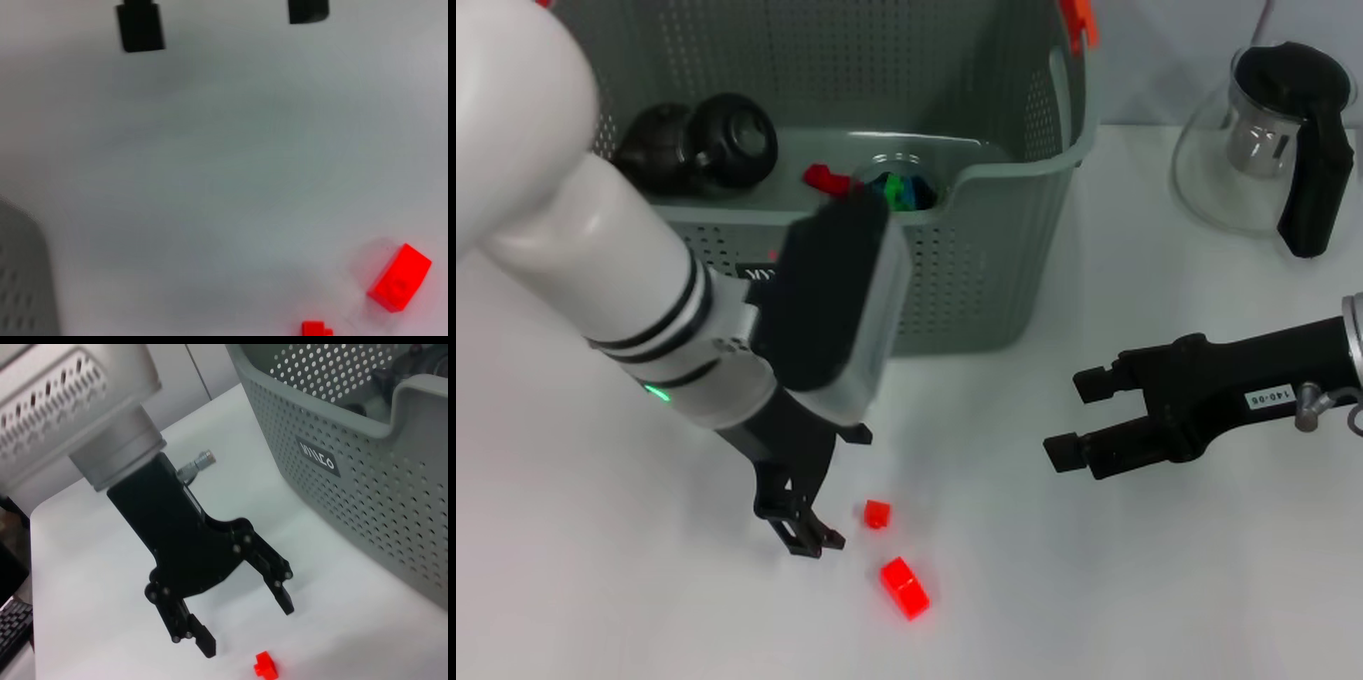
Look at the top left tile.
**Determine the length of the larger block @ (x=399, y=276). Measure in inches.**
1.3

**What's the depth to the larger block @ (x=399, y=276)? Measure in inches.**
8.1

